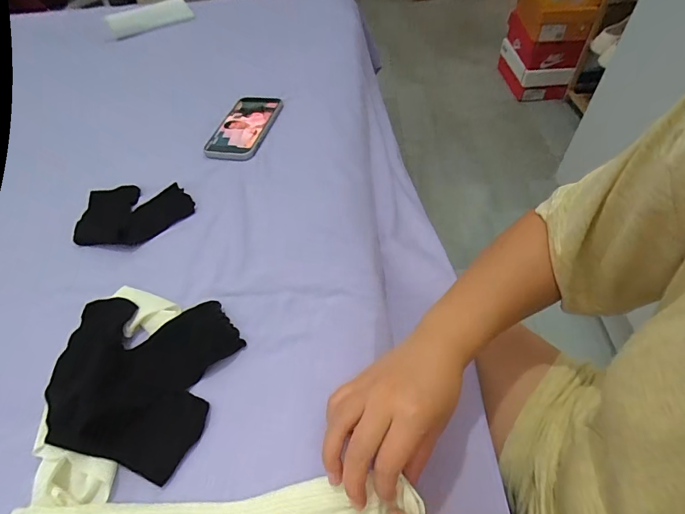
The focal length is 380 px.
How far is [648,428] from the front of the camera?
0.804ft

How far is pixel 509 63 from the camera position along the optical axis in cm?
151.4

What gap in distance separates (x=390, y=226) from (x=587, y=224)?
262mm

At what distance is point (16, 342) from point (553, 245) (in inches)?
21.76

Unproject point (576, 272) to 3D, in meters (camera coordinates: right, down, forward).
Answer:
(0.211, 0.014, 0.345)

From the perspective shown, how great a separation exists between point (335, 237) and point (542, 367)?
284 mm

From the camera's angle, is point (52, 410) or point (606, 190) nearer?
point (606, 190)

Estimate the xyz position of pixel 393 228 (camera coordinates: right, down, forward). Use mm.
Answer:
(72, -40, 538)

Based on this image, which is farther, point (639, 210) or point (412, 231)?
point (412, 231)

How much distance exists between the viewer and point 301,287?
40.6cm

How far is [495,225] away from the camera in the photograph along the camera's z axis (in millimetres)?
1126

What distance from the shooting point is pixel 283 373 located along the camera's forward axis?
0.358m

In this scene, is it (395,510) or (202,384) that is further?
(202,384)

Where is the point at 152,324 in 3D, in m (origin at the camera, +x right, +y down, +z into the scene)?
(-0.188, 0.067, 0.378)

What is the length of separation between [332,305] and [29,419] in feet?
0.965

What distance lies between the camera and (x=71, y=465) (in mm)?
309

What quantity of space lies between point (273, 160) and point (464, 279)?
298mm

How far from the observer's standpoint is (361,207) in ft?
1.734

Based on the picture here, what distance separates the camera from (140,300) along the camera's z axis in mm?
396

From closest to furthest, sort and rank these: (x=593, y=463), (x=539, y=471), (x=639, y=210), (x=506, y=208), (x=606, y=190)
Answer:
1. (x=639, y=210)
2. (x=606, y=190)
3. (x=593, y=463)
4. (x=539, y=471)
5. (x=506, y=208)

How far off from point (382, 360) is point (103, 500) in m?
0.240

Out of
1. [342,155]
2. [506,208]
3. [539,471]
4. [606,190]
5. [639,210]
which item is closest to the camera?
[639,210]

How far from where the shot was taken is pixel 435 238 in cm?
55.4
